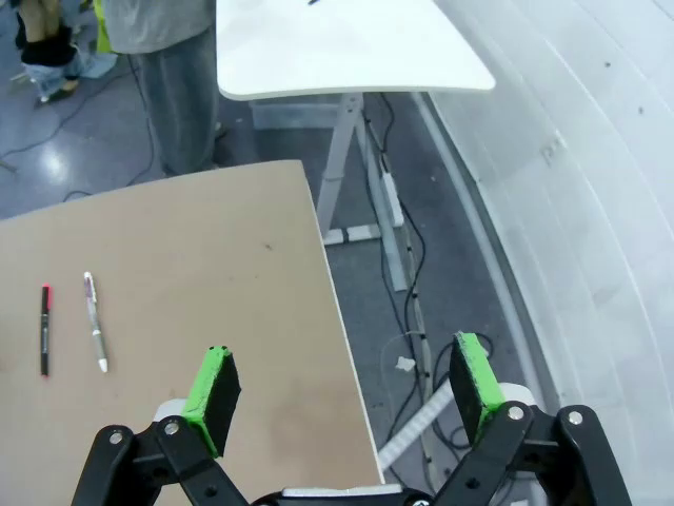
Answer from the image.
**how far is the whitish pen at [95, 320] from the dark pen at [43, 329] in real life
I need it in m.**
0.088

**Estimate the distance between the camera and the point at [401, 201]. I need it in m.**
1.660

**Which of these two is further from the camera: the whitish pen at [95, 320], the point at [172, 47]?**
point at [172, 47]

